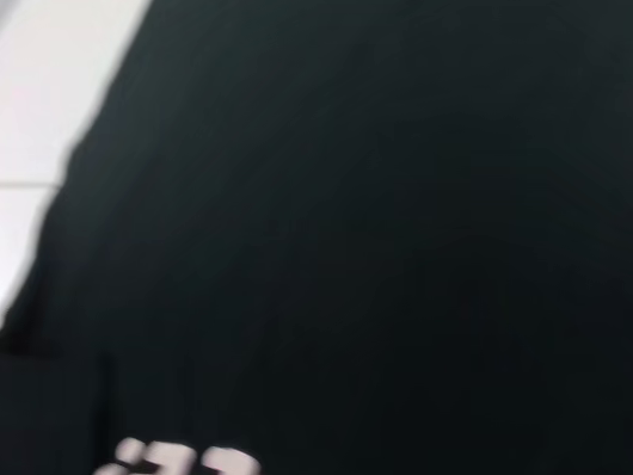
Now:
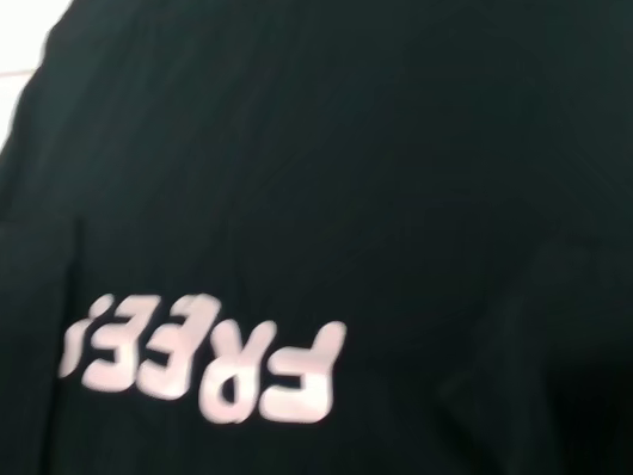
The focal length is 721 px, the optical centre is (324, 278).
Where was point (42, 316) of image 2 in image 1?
[68, 457]
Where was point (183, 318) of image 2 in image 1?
[215, 472]
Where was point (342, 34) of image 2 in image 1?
[368, 187]
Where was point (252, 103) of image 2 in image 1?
[281, 248]
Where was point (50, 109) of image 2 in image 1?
[73, 231]
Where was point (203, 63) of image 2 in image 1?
[230, 201]
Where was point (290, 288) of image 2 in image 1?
[326, 450]
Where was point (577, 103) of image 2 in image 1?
[604, 287]
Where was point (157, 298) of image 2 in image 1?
[188, 448]
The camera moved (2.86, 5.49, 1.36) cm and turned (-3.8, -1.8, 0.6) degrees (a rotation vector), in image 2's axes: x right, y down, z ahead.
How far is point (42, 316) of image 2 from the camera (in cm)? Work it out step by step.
In image 1: (68, 457)
Lens distortion: small
With the camera's turn undone = (68, 457) rotated by (3.8, 1.8, -0.6) degrees = (98, 408)
Disparity in y = 408 - 316 = 92 px
Pixels from centre = 408 - 278 = 130 px
Depth = (focal length * move down - pixels from centre * move ahead) / disparity = (721 * 5.49 - 130 * 1.36) / 92 = (3958.29 - 176.8) / 92 = 3781.49 / 92 = 41.1 cm
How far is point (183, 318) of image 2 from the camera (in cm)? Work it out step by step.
In image 1: (215, 472)
Lens distortion: small
With the camera's turn undone = (215, 472) rotated by (3.8, 1.8, -0.6) degrees = (241, 422)
Disparity in y = 422 - 318 = 104 px
Pixels from centre = 422 - 278 = 144 px
Depth = (focal length * move down - pixels from centre * move ahead) / disparity = (721 * 5.49 - 144 * 1.36) / 104 = (3958.29 - 195.84) / 104 = 3762.45 / 104 = 36.2 cm
